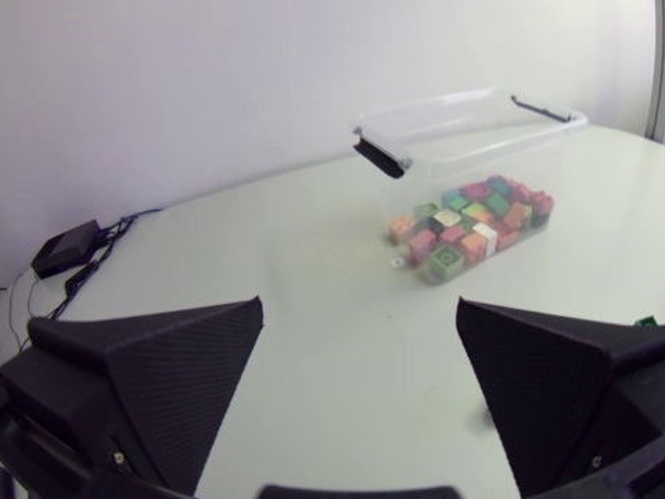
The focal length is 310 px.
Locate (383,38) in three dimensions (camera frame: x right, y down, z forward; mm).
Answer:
(101, -450, 555)

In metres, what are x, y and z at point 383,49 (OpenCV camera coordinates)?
(0.102, -0.430, 0.571)

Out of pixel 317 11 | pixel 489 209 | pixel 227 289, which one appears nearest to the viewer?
pixel 489 209

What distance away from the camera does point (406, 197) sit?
1.029 ft

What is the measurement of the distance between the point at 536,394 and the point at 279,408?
28.6 centimetres

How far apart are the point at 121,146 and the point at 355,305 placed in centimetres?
65.4

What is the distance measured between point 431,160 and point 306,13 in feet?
1.622

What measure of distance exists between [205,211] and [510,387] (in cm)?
67.2

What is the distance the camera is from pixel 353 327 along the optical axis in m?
0.353

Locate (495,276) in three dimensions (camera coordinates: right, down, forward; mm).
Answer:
(205, 37, 360)

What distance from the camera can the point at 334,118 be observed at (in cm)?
65.9

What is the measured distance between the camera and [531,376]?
59 mm

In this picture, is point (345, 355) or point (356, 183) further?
point (356, 183)

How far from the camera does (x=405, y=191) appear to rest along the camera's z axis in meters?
0.309

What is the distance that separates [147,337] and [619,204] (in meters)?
0.658

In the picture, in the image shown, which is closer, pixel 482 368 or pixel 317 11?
pixel 482 368

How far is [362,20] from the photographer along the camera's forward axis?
525 millimetres

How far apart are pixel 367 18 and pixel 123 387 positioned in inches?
27.73

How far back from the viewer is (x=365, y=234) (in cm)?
47.8

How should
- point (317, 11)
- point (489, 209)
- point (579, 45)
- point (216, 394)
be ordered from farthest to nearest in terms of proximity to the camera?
point (579, 45) → point (317, 11) → point (489, 209) → point (216, 394)

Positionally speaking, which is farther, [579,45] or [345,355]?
[579,45]

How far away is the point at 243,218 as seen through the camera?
591 millimetres

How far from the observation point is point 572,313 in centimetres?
28.3
